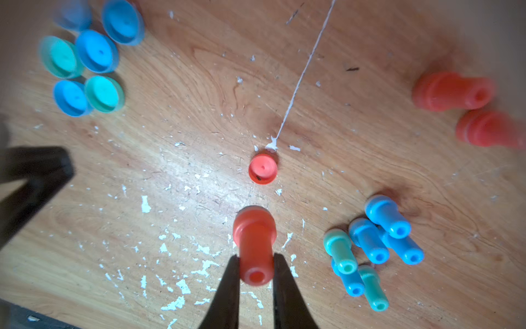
Turning the picture a quarter turn clockwise, is the orange plastic stamp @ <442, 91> then above or below the small orange cap @ <263, 167>?
=> below
Which side of the orange plastic stamp, right or left from the camera's view, is farther from the blue cap @ <123, 23> for a hand to reach in?
=> right
If x-coordinates increased from the right edge toward the left edge, would the blue cap @ <123, 23> have a lower x-coordinate than the small orange cap @ <263, 167>?
=> no
If the picture were mirrored top-to-bottom, would the orange plastic stamp then sit nearer the top edge than the blue cap @ <123, 23>?
=> yes
